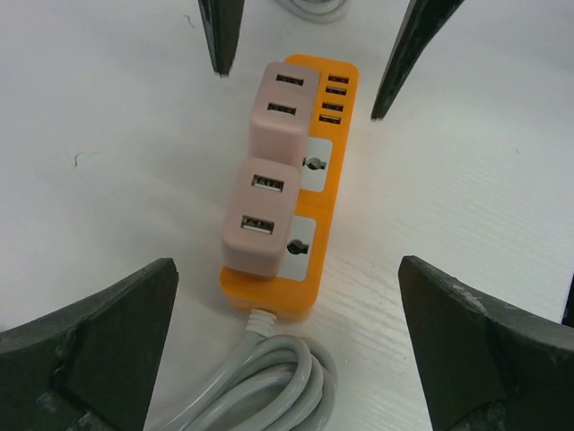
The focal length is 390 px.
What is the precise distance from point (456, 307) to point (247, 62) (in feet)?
0.79

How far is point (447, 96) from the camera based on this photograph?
0.883 feet

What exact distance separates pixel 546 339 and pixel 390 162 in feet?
0.62

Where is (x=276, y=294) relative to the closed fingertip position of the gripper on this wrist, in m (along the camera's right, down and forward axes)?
(-0.005, 0.019, 0.037)

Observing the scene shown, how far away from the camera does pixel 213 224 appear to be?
23.6 cm

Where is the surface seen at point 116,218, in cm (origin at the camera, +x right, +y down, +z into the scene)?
(-10.4, 0.2, 23.8)

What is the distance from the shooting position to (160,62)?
28.3 cm

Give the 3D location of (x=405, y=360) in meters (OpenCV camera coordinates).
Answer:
(0.064, 0.078, 0.205)

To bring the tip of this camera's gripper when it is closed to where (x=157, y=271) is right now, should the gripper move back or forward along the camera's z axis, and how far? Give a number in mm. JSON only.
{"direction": "back", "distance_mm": 22}

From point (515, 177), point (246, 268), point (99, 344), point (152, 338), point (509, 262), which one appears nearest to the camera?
point (99, 344)

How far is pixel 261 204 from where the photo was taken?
15.4 cm

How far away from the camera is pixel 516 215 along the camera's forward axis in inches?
9.27

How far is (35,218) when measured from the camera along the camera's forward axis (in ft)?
0.78

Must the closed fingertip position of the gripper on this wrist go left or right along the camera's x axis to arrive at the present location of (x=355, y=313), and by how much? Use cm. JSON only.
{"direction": "right", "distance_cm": 3.8}

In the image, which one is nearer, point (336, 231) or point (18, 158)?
point (336, 231)

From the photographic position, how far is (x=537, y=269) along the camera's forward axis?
22.2cm

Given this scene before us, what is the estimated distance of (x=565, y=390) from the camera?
0.06m

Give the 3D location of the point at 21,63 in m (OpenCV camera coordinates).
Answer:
(-0.195, -0.111, 0.285)

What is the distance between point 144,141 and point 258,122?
0.410 feet

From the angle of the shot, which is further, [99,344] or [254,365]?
[254,365]

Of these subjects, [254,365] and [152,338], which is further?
[254,365]

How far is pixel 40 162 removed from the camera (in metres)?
0.25

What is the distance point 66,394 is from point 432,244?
0.20 metres

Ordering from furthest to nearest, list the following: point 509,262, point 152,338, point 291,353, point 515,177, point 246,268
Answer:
point 515,177
point 509,262
point 291,353
point 246,268
point 152,338

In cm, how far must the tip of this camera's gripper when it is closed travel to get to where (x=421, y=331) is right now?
5.3

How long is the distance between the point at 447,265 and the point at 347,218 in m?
0.06

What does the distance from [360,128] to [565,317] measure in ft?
0.54
